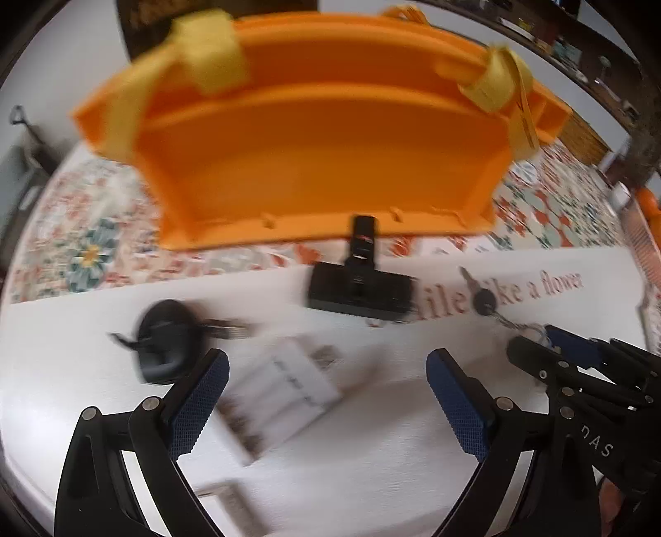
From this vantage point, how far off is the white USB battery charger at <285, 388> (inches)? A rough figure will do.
6in.
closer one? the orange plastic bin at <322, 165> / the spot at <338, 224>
The orange plastic bin at <322, 165>.
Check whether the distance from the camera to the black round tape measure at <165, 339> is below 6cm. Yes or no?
No.
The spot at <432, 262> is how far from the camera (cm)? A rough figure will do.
19cm.
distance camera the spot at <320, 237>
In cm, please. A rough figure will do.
19cm.
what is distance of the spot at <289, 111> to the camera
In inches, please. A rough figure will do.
4in.
